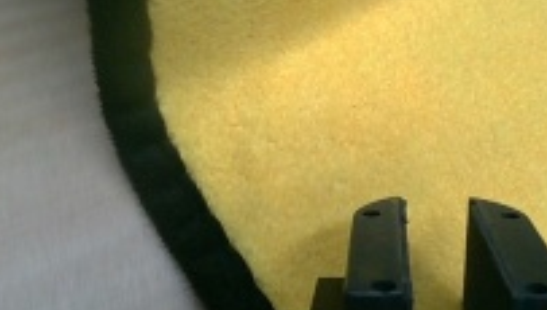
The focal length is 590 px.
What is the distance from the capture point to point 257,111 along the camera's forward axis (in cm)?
11.6

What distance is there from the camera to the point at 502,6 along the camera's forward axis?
15.7 cm

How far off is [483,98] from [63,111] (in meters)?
0.09

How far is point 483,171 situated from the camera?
0.12 meters

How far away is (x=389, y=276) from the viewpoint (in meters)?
0.07

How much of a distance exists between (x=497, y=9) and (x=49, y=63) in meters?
0.11

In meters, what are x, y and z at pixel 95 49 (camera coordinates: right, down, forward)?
(-0.033, -0.020, 0.124)

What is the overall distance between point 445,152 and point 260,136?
0.127 feet

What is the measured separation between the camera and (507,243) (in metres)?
0.08

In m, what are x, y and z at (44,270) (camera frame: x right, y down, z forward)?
(-0.039, 0.021, 0.109)

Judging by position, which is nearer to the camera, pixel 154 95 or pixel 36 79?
pixel 154 95

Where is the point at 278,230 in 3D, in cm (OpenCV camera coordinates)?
(0.1, 1.3, 10.0)

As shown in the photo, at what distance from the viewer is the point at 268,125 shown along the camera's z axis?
11.4 centimetres

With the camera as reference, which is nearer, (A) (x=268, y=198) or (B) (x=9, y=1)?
(A) (x=268, y=198)

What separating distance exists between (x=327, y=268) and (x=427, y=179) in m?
0.03

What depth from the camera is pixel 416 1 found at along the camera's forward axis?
0.490ft

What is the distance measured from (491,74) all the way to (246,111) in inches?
2.49

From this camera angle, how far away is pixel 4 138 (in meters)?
0.12

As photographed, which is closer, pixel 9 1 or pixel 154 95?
pixel 154 95

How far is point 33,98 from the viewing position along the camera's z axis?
0.13 metres

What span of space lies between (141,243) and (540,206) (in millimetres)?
79
